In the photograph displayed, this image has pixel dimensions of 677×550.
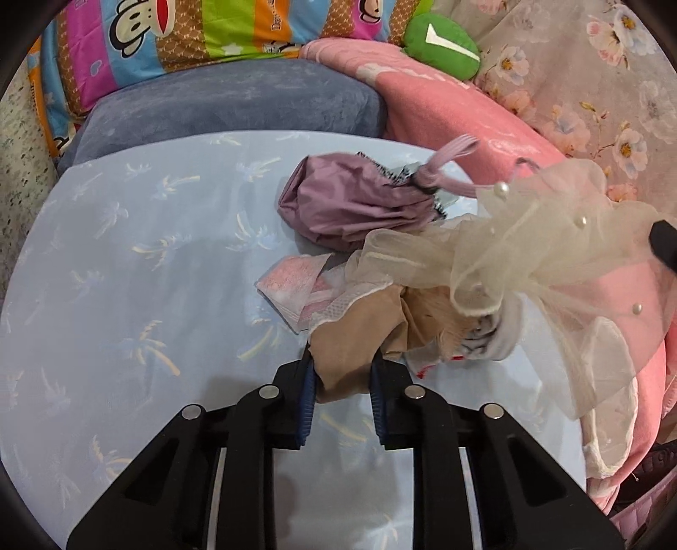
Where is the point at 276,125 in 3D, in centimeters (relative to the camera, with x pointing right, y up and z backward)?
(-13.2, 29.6, -43.4)

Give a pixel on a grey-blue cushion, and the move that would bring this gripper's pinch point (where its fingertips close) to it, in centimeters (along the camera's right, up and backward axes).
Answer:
[232,101], offset (-20.4, 35.5, -23.5)

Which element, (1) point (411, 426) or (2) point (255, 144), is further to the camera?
(2) point (255, 144)

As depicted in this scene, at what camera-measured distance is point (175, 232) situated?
0.188 metres

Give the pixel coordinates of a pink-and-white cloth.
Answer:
(292, 283)

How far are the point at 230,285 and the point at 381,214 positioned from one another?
11.6cm

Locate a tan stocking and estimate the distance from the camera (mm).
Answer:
(359,334), 110 mm

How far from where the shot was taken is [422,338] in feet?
0.388

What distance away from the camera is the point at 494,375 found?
0.599ft

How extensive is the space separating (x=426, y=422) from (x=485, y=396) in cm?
15.1

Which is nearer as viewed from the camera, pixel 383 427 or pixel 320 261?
pixel 383 427

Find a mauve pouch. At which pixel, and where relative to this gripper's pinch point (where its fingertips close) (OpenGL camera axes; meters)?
[351, 203], offset (0.005, 0.081, -0.030)

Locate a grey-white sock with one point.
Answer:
(503, 334)

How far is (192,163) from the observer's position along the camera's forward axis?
23.7cm

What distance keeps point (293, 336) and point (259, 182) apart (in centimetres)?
15.9

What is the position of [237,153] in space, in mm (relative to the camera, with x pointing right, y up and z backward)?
(-122, 141, -257)

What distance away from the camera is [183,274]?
17.1 centimetres

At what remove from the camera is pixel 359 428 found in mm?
144

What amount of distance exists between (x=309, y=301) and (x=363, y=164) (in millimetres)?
100

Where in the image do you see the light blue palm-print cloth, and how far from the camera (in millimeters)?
(127, 275), 157 millimeters

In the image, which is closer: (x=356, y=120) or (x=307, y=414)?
(x=307, y=414)

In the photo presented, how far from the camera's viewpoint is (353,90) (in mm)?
493

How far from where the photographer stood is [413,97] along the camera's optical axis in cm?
45.3
